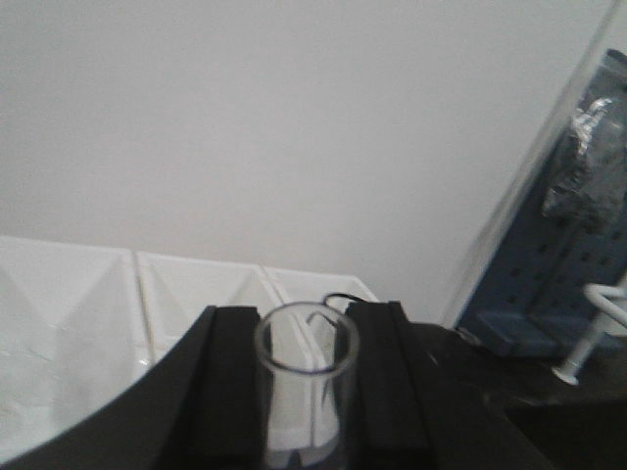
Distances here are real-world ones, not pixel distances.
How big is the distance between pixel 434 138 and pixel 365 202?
0.462ft

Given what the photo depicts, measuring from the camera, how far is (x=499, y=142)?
2.575 ft

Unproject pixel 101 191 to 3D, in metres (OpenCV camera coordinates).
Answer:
(-0.228, -0.029, 0.571)

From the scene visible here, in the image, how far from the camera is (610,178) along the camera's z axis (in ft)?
2.514

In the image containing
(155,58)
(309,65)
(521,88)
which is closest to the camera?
(155,58)

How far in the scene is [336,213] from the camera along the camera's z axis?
723 millimetres

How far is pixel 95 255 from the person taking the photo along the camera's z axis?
53.5 centimetres

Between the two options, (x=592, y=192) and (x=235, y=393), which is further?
(x=592, y=192)

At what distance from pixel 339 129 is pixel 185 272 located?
27.8 centimetres

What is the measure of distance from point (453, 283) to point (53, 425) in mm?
702

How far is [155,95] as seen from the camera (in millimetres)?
547

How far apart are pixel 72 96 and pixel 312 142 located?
0.955 ft

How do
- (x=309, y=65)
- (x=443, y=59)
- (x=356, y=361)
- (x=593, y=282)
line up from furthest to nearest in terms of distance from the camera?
(x=593, y=282) → (x=443, y=59) → (x=309, y=65) → (x=356, y=361)

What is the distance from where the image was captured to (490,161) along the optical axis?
2.617ft

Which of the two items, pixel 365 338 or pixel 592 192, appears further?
pixel 592 192

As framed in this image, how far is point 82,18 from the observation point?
19.20 inches

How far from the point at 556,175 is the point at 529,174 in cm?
4.0

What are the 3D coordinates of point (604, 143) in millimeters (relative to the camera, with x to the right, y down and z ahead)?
(482, -113, 754)

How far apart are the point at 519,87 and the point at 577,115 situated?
10.1cm

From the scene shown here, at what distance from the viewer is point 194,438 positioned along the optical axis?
0.253 ft

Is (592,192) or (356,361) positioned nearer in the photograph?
(356,361)

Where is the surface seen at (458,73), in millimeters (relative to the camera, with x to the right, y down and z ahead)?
(233, -204, 692)

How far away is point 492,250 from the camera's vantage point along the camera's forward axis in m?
0.837
